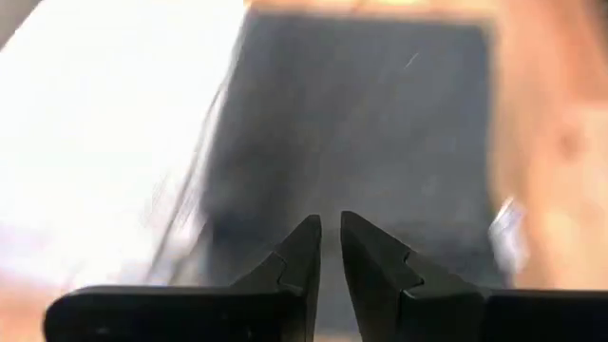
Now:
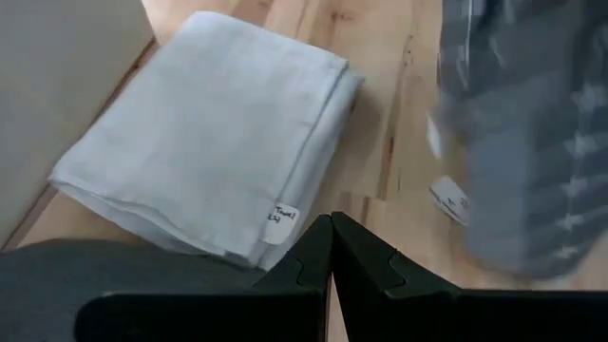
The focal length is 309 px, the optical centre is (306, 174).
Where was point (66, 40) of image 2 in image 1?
out of view
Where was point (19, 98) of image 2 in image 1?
out of view
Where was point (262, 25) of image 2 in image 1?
out of view
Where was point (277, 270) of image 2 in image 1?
on the gripper
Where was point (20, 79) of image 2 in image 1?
out of view
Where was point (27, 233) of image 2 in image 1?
out of view
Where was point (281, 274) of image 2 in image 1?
on the gripper
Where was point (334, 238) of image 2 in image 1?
on the gripper
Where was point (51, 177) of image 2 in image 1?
out of view
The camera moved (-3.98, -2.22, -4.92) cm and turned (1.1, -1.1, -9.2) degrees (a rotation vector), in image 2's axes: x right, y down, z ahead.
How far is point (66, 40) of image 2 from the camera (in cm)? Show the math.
In image 1: out of view, so can't triangulate
Depth: about 23.5 cm
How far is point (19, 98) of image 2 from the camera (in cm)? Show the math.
In image 1: out of view, so can't triangulate
Depth: about 21.6 cm
